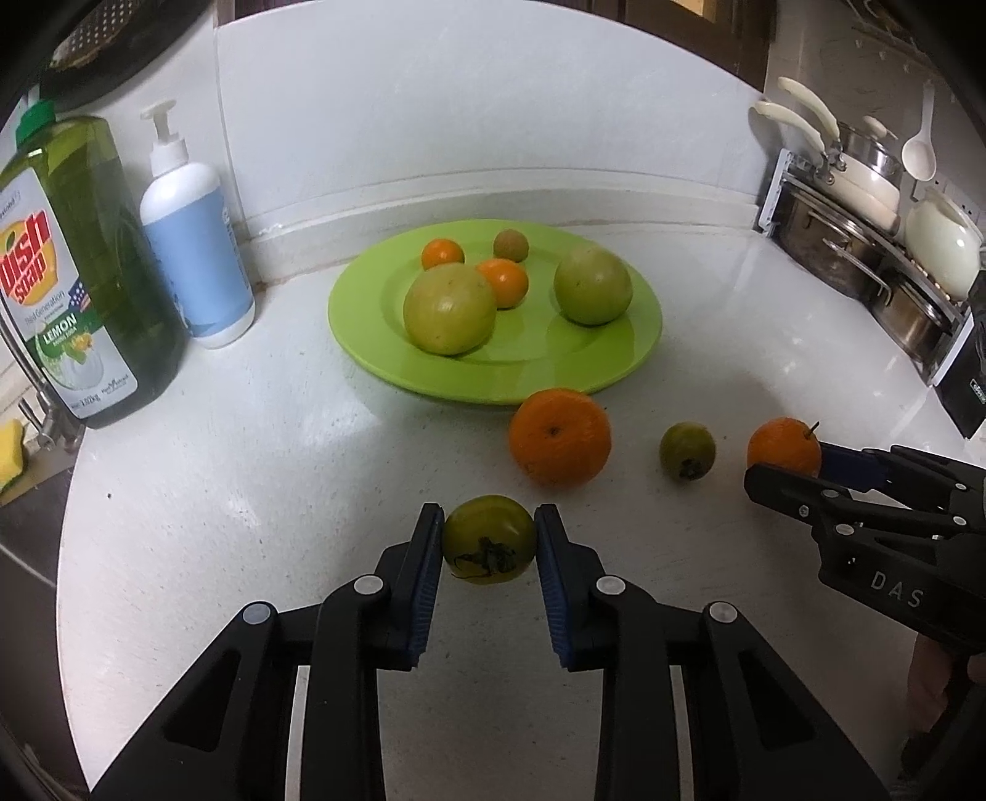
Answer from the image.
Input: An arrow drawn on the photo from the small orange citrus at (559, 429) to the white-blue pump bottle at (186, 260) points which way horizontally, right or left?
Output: left
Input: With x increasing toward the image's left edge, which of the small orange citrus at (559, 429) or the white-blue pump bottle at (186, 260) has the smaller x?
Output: the small orange citrus
